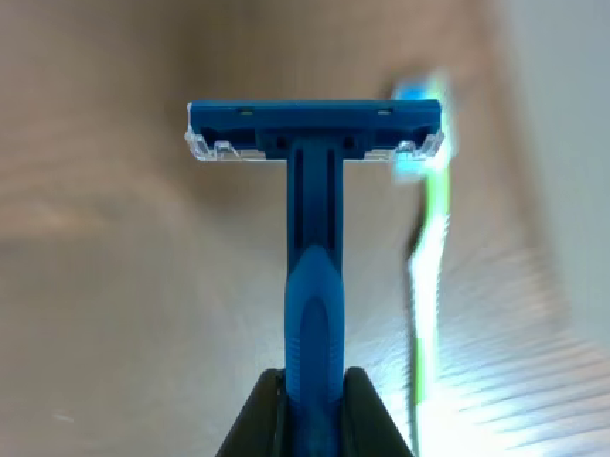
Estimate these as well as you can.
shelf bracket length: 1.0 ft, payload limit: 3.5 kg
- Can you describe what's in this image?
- A gripper with dark jaws holds a blue disposable razor by its handle above a blurry brownish surface, with a green and white toothbrush lying to the right.
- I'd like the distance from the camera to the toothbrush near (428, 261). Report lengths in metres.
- 0.207 metres
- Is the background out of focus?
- Yes, the background is blurry.
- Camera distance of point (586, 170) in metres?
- 0.212 metres
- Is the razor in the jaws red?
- No, the razor is blue.
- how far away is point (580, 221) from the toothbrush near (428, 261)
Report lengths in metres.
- 0.075 metres
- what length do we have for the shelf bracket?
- The shelf bracket is 1.0 ft long.
